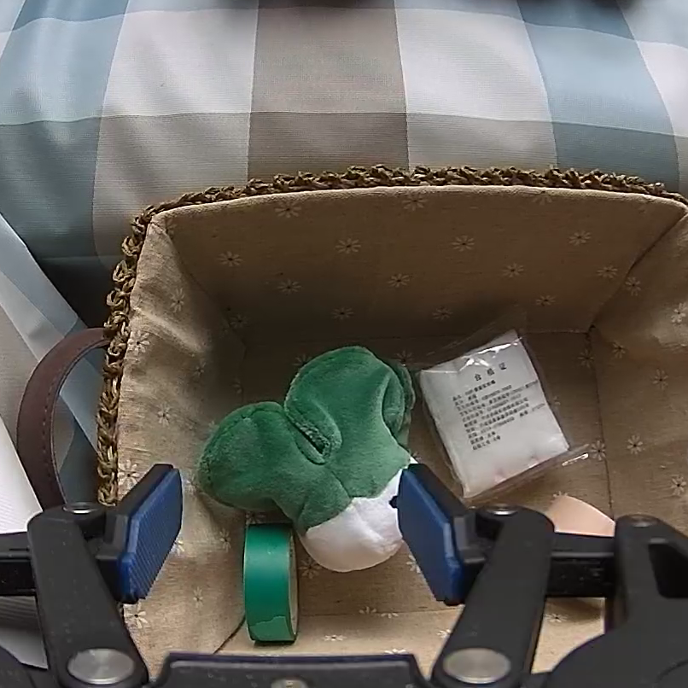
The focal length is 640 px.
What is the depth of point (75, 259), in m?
0.252
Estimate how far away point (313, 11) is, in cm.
26.5
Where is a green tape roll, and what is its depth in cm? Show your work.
Position in the image: (271, 581)
Edges: (241, 584), (297, 584)
Span in the image = 297 - 241 = 56 px
Actual span: about 2.0 cm
Distance from the camera = focal length * actual span / span in the image = 640 * 2.0 / 56 = 22.9 cm
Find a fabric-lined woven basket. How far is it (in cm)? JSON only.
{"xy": [405, 178], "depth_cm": 22.8}
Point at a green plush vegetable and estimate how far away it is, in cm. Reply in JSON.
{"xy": [318, 456], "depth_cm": 22.7}
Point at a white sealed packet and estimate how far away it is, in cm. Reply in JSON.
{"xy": [496, 413], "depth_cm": 25.5}
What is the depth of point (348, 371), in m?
0.241
